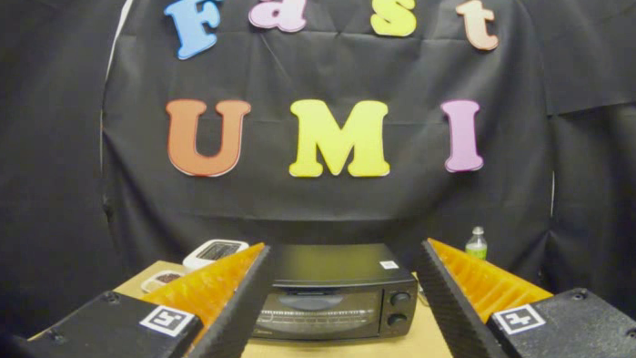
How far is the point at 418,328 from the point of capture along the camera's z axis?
0.58 meters

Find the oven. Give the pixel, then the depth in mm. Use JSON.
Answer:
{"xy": [334, 296], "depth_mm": 483}

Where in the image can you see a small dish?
(164, 279)

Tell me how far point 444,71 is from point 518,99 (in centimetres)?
36.2

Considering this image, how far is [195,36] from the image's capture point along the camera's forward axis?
0.99 m

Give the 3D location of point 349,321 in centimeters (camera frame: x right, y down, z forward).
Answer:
(5.2, 31.6, 51.1)

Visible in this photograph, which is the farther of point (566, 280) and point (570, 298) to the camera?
point (566, 280)

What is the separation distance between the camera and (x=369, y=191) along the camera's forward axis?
1005 millimetres

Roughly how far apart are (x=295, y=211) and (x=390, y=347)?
23.84 inches

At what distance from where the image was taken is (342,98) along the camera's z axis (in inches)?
40.47

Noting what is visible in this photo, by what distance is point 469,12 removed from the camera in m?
1.01

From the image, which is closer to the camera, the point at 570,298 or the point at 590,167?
the point at 570,298

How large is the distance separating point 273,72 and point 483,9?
1034 millimetres

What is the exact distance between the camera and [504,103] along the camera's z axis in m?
1.00

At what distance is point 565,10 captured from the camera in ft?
2.45

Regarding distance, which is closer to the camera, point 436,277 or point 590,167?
point 436,277

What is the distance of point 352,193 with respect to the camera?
1008 millimetres

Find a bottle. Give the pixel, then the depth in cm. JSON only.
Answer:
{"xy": [477, 244], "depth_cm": 70.8}

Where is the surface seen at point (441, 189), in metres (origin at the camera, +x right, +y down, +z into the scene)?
(0.433, 0.054, 0.992)

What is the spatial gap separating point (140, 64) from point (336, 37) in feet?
2.64
